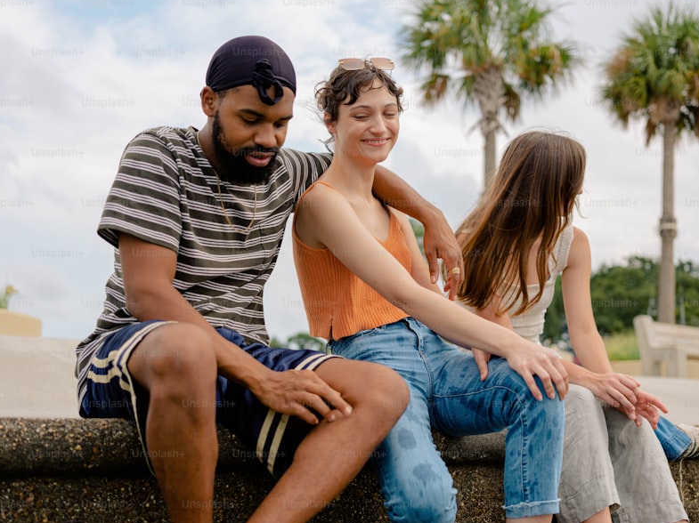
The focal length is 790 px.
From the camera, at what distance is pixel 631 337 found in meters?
20.1

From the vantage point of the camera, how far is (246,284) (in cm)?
222

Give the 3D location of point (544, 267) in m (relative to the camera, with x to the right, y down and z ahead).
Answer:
(0.65, 0.02, 2.62)

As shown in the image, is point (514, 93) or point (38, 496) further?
point (514, 93)

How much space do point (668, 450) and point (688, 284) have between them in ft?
114

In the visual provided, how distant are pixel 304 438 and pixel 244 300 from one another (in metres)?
0.51

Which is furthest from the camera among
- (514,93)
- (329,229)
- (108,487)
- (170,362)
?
(514,93)

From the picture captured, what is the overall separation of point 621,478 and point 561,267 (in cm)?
74

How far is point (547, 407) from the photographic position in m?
1.98

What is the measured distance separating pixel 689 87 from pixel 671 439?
17.1 metres

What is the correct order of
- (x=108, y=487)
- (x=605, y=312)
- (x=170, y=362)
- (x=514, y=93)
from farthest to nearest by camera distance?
(x=605, y=312) > (x=514, y=93) > (x=108, y=487) > (x=170, y=362)

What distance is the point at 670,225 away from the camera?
16859 mm

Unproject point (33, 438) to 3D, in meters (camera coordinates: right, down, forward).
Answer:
(-0.72, 0.40, 1.79)

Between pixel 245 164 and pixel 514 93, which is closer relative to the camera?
pixel 245 164

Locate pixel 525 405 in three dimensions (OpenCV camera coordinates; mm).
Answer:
(451, 368, 2015)

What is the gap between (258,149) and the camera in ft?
7.08

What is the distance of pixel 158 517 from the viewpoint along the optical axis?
1.93 metres

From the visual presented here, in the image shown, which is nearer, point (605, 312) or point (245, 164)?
point (245, 164)

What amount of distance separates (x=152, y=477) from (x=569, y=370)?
1266mm

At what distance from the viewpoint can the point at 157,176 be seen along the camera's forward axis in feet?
6.68

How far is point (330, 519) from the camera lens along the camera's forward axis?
2111mm

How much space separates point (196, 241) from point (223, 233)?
9cm

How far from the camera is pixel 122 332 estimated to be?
183 centimetres
